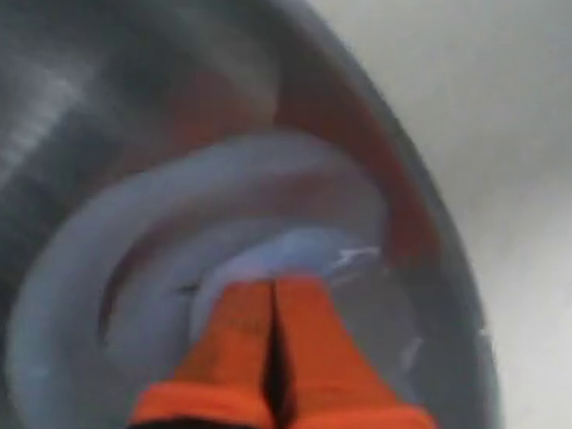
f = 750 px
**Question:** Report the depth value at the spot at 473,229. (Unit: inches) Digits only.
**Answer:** 5.2

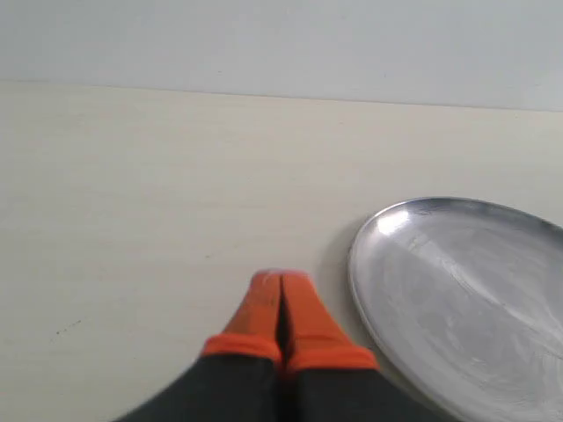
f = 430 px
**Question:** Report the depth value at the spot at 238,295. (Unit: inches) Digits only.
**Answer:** 13.4

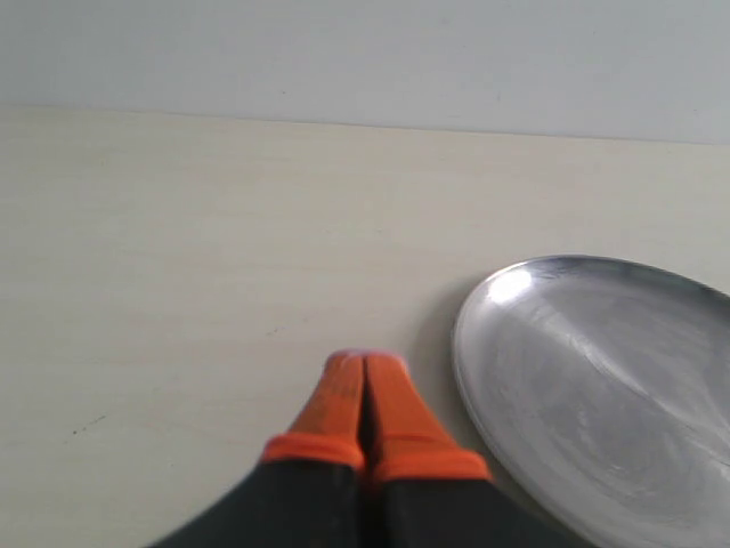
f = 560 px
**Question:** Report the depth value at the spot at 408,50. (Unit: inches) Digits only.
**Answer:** 24.3

